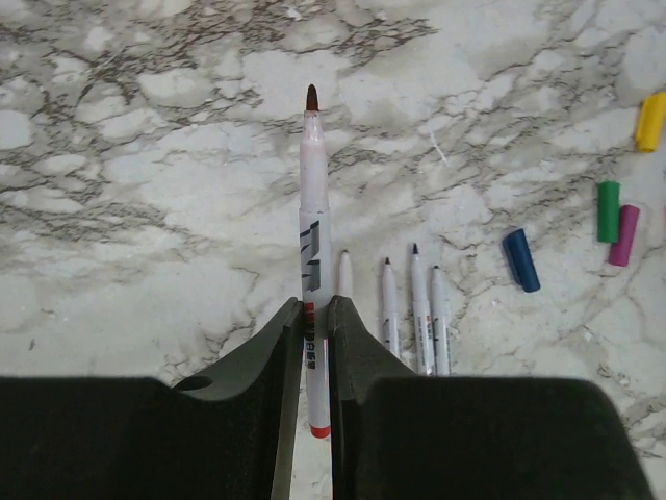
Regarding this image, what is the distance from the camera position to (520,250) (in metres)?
0.264

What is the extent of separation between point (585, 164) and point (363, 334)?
0.258m

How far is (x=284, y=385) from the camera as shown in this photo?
88mm

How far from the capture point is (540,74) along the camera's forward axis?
27.5 cm

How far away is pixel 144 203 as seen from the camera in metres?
0.231

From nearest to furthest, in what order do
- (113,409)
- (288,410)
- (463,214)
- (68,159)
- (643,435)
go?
(113,409)
(288,410)
(68,159)
(463,214)
(643,435)

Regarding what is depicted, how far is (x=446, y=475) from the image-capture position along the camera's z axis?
0.097 ft

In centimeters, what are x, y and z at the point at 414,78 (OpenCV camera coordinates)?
(5.0, -11.3, 25.9)

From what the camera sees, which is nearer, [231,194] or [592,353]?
[231,194]

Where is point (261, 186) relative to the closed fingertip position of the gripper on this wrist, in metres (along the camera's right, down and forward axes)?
(-0.037, -0.059, 0.093)

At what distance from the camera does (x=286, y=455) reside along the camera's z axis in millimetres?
95

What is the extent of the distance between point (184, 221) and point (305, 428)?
14.4cm

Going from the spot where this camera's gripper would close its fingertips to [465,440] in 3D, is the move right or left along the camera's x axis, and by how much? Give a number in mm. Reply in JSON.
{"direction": "right", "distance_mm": 17}

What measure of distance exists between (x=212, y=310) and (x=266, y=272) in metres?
0.038

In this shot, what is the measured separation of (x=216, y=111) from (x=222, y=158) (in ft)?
0.090

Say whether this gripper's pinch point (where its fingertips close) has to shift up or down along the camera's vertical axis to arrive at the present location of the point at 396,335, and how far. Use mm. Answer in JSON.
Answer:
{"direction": "down", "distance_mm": 30}

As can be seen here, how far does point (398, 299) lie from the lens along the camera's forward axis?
259 mm

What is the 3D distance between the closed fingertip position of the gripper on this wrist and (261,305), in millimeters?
102

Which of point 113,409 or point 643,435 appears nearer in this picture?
point 113,409

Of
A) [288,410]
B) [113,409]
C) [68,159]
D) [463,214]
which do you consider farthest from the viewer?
[463,214]

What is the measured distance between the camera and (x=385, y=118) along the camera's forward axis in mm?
256

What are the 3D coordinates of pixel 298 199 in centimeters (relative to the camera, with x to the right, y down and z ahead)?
(-2.3, -3.4, 24.7)

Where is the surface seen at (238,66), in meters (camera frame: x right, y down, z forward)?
(-0.058, -0.112, 0.239)

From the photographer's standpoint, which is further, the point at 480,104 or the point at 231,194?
the point at 480,104

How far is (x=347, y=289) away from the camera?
0.816 feet

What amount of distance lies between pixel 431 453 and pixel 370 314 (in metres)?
0.227
